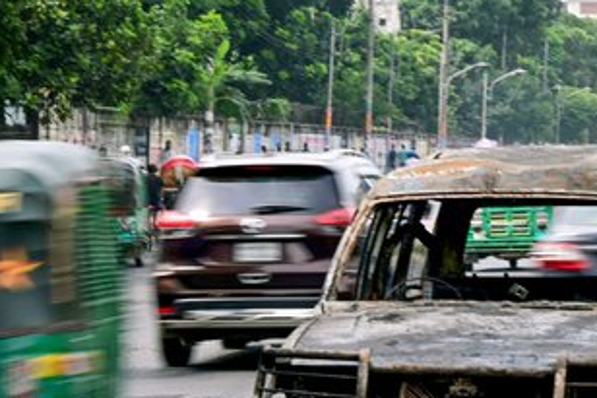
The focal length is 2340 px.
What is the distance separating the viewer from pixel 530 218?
42.6 ft

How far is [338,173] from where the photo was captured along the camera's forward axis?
63.9ft

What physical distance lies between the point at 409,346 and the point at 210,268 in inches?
380

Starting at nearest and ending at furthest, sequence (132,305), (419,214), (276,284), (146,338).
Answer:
(419,214) → (276,284) → (146,338) → (132,305)

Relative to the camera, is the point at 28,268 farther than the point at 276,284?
No

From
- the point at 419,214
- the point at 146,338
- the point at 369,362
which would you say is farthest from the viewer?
the point at 146,338

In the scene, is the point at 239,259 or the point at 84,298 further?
the point at 239,259

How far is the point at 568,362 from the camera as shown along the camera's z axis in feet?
31.0

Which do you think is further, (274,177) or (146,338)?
(146,338)

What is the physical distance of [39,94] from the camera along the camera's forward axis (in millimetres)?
52838

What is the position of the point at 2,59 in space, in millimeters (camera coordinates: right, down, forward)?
(-5695, -2690, 44999)

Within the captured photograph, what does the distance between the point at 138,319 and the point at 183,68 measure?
167ft

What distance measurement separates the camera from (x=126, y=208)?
42.2 ft

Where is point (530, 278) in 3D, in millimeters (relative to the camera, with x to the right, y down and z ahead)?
(1172, 402, 11874)

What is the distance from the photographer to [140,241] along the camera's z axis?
1576 inches

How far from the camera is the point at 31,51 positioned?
4988 centimetres

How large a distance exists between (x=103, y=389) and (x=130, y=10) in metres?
43.3

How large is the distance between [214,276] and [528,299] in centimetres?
856

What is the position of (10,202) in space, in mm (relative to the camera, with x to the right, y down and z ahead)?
(-1286, 17, 10432)

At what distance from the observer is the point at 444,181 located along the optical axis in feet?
36.1

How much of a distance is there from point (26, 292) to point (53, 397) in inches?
19.0

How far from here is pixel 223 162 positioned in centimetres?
1940

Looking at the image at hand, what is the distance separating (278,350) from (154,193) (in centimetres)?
3444
